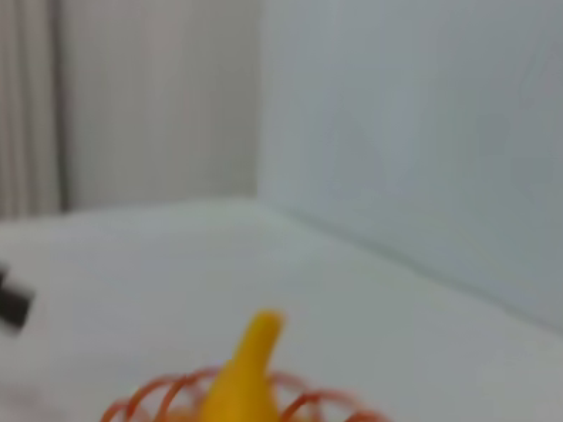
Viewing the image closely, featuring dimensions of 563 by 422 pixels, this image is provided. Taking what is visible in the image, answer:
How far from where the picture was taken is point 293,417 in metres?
0.38

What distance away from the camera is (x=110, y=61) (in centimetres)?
169.8

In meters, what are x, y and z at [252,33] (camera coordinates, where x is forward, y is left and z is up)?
(1.246, 0.042, 0.259)

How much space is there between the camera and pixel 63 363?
49.5cm

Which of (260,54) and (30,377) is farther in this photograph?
(260,54)

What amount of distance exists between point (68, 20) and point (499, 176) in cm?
145.8

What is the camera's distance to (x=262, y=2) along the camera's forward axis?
33.29 inches

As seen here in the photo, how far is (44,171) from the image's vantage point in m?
2.01

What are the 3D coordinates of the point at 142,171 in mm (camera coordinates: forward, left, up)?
(1632, 265, 76)

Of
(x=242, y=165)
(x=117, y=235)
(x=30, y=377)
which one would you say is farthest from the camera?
(x=242, y=165)

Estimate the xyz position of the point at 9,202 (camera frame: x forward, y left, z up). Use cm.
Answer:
(197.1, 63.0, 2.0)

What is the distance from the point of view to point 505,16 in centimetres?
58.6

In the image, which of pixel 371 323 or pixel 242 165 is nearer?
pixel 371 323

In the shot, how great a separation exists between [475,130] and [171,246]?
264 mm

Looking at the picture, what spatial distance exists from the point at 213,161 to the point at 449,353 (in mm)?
893

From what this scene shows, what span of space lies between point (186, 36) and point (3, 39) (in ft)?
2.09

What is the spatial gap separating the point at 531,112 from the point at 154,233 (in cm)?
33.6

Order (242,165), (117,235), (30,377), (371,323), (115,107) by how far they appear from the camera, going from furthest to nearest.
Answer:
(115,107) > (242,165) > (117,235) > (371,323) > (30,377)

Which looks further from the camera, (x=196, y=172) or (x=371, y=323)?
(x=196, y=172)

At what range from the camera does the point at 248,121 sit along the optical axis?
1281mm

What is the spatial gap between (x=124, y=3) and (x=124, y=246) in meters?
1.00

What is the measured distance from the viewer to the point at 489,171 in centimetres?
61.3

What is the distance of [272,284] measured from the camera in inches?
25.10
